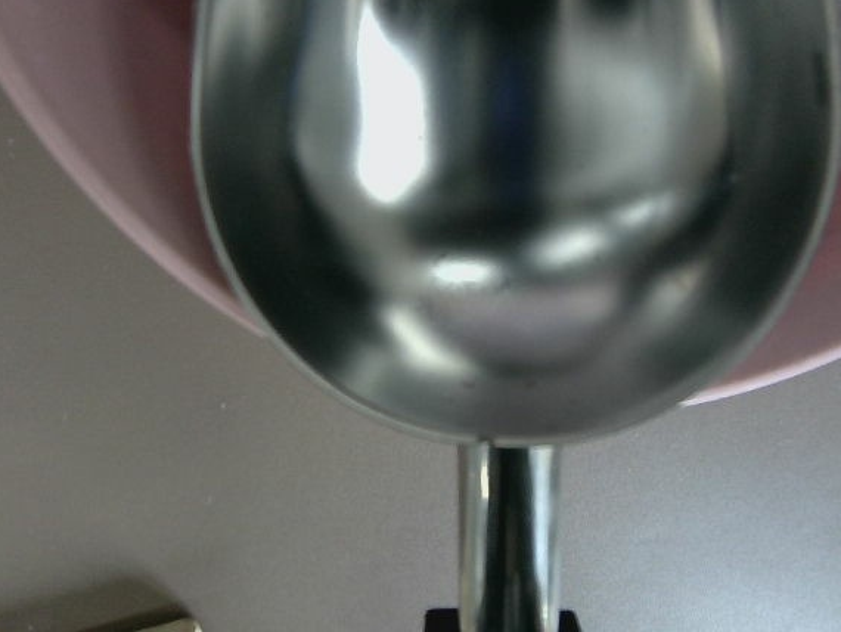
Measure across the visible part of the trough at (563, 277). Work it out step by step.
Physical span ~ 10.4 cm
Opposite edges: (230, 277), (797, 277)
Span in pixels = 797 - 230 = 567 px
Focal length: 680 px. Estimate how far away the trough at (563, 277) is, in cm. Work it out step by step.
Depth = focal length * physical span / span in pixels = 680 * 10.4 / 567 = 12.5 cm
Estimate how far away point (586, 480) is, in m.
0.252
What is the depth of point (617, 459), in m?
0.250
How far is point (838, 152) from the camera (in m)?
0.125
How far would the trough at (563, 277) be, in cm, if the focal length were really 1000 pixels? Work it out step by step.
Depth = focal length * physical span / span in pixels = 1000 * 10.4 / 567 = 18.3 cm
